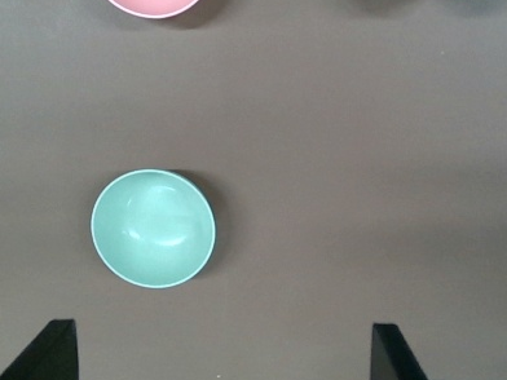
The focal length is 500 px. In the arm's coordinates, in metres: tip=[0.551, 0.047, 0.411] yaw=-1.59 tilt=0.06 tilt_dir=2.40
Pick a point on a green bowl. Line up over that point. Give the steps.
Green bowl: at (153, 224)
Where the gripper would land: (264, 145)
Offset right in the image ≈ -0.132 m
Offset up in the image ≈ -0.094 m
Image right, in the arm's axes = (cos(yaw), sin(yaw)) = (cos(-1.59), sin(-1.59)) = (-0.019, -1.000)
Image up, in the arm's axes = (-sin(yaw), cos(yaw)) = (1.000, -0.019)
Move = offset right · image right + offset up · image up = -0.132 · (-0.019, -1.000) + (-0.094) · (1.000, -0.019) = (-0.091, 0.134) m
Target = tip + move = (0.551, 0.047) + (-0.091, 0.134) = (0.460, 0.181) m
Distance to move = √((-0.091)² + 0.134²) = 0.162 m
Lined up before the move (within 0.02 m)? 0.162 ≥ 0.02, so no
